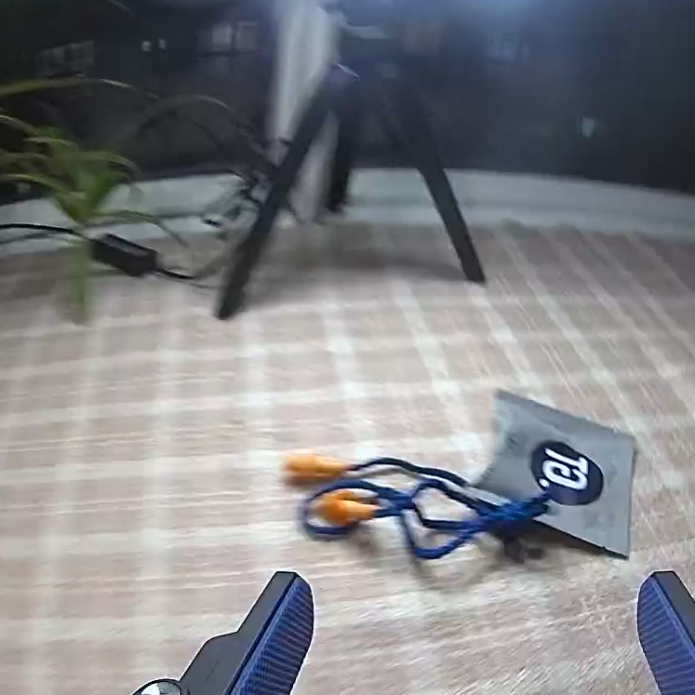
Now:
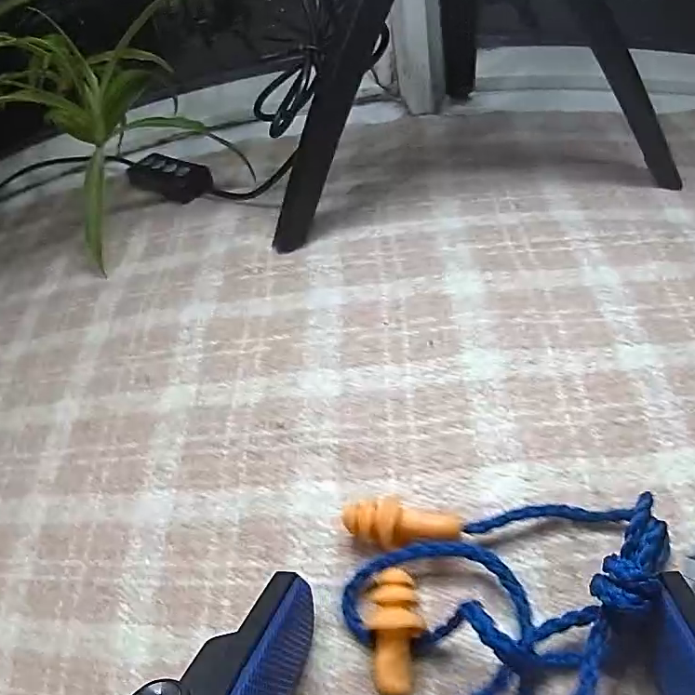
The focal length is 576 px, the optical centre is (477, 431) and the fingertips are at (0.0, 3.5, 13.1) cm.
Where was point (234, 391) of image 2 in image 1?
[201, 403]
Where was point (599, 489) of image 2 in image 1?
[420, 453]
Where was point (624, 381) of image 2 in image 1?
[435, 399]
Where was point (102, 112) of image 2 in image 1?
[91, 198]
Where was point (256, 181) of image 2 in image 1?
[194, 267]
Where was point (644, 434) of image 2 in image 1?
[446, 426]
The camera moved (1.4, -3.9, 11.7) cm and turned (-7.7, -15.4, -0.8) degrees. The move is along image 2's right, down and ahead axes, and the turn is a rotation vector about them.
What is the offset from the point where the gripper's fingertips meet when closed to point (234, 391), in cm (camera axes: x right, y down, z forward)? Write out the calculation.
Match in image 1: (201, 403)
Lens distortion: too large to triangulate
Depth ≈ 16.5 cm
Right of the camera ≈ -7.4 cm
Down from the camera ≈ -1.2 cm
From the fingertips = (right, down, depth) − fingertips = (-7.4, -1.2, 16.5) − (0.0, 3.5, 13.1) = (-7.4, -4.7, 3.4) cm
Would the fingertips close on that exact spot? no
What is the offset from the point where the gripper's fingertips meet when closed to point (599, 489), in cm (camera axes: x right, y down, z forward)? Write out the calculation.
Match in image 1: (420, 453)
Lens distortion: small
Corrected for the turn = (420, 453) rotated by (7.7, 15.4, 0.8) degrees = (577, 375)
Shift in y = 375 − 489 = -114 px
Pixels from centre = 375 − 431 = -56 px
Depth = (focal length × move down − pixels from centre × move ahead) ÷ shift = (576 × (-3.9) − (-56) × 11.7) ÷ (-114) = (-2246.4 − (-655.2)) ÷ (-114) = -1591.2 ÷ (-114) = 14.0 cm
Right of the camera = (x − centre x) × depth ÷ focal length = (599 − 477) × 14.0 ÷ 576 = 3.0 cm
Down from the camera = (y − centre y) × depth ÷ focal length = (489 − 431) × 14.0 ÷ 576 = 1.4 cm
From the fingertips = (right, down, depth) − fingertips = (3.0, 1.4, 14.0) − (0.0, 3.5, 13.1) = (3.0, -2.1, 0.9) cm
Would the fingertips close on that exact spot? maybe
